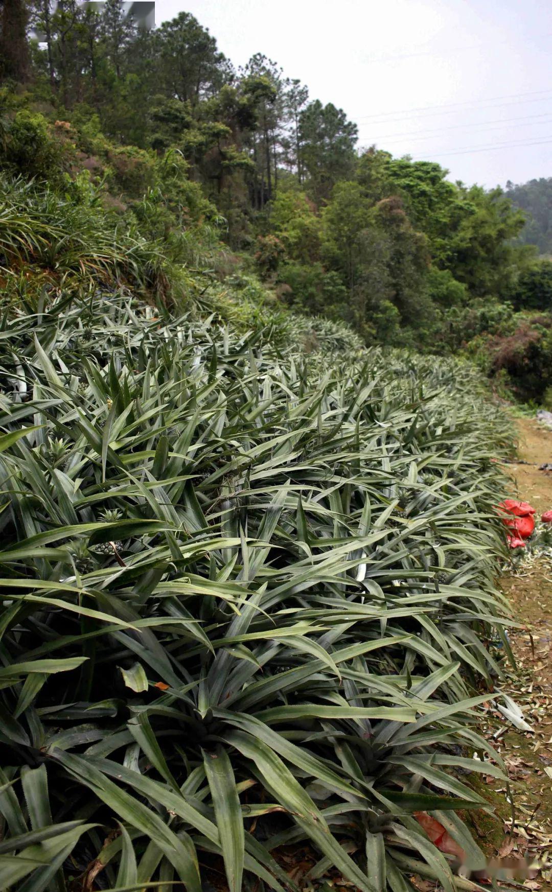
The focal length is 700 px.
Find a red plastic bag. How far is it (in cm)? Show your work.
Position in the image: (440, 836)
Opposite edges: (415, 812), (464, 860)
Span in pixels = √((464 − 415)² + (860 − 812)²) = 69 px
Actual span ≈ 20.0 cm
Depth = focal length × actual span / span in pixels = 700 × 20.0 / 69 = 202.9 cm
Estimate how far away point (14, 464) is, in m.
2.28
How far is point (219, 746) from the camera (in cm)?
192.7
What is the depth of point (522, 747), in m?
2.67
